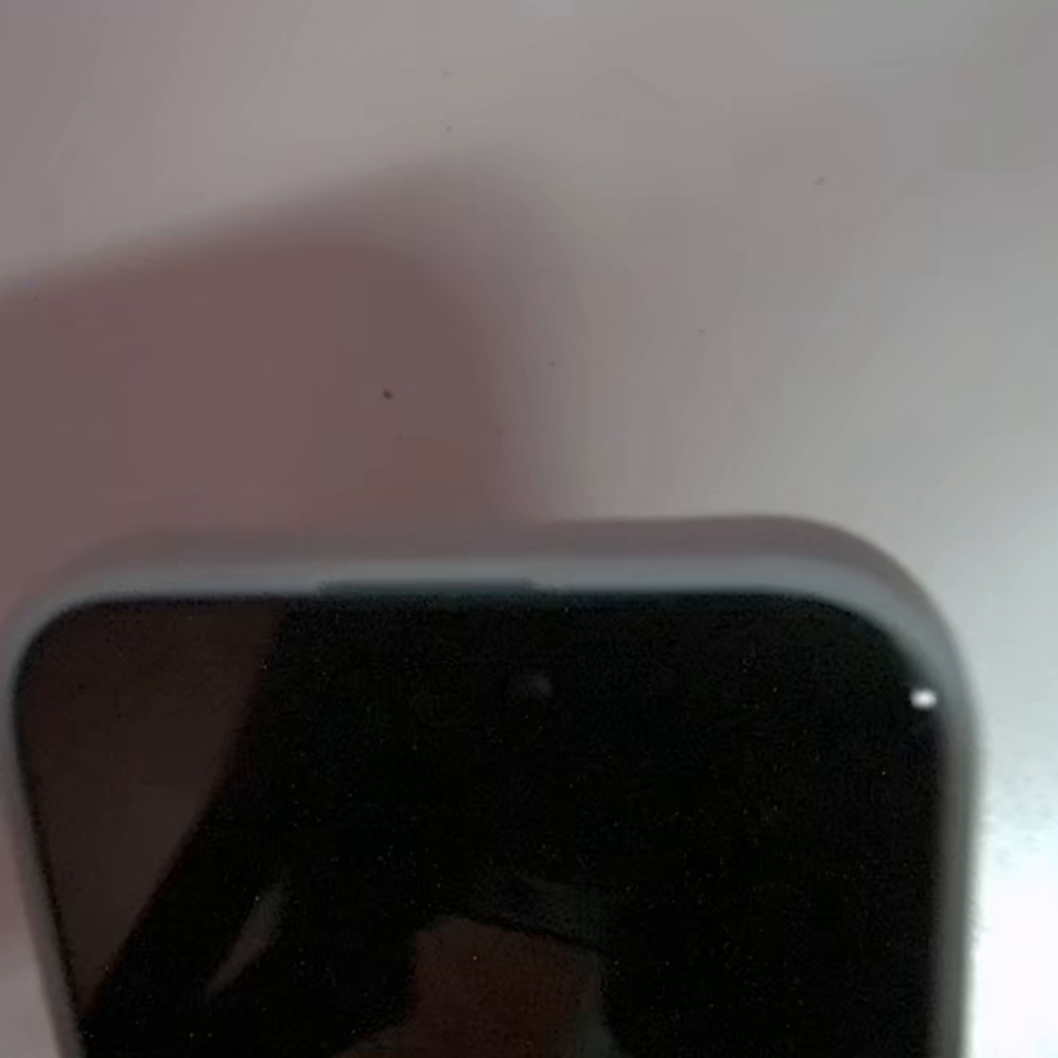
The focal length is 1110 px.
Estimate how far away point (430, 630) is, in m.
0.08
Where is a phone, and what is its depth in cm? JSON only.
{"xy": [494, 837], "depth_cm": 8.1}
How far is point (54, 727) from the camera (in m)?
0.08
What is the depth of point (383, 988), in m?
0.09
